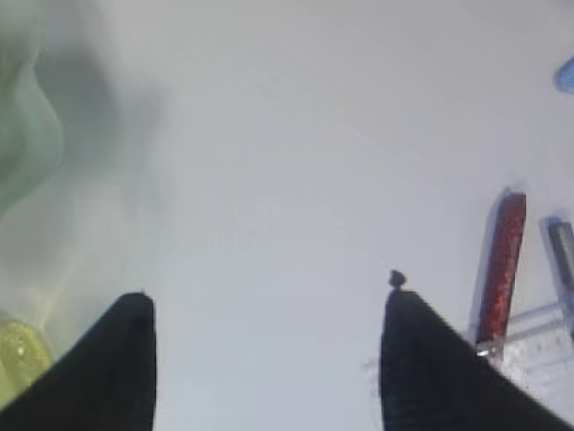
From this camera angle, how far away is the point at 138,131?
0.384 m

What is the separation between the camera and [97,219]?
0.384 meters

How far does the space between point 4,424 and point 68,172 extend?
321mm

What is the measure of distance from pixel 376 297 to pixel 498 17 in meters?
0.170

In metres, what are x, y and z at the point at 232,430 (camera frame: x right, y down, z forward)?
(-0.030, 0.115, 0.384)

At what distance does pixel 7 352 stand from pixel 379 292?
193 millimetres

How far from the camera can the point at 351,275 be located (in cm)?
38.5

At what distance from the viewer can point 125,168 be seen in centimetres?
38.4

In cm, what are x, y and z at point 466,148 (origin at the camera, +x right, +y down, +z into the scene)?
(9.9, -3.7, 38.6)

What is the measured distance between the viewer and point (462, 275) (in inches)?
15.18

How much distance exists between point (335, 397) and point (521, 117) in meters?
0.184

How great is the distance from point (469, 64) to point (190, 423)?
0.249 m

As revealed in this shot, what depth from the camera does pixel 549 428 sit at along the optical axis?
3.18 inches

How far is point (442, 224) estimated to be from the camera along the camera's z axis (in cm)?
38.6

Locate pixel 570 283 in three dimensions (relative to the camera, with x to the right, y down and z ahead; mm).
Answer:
(149, 35, 378)

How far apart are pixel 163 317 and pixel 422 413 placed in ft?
0.983

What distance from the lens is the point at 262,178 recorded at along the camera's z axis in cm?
38.5

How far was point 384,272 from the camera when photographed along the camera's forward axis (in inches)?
15.16
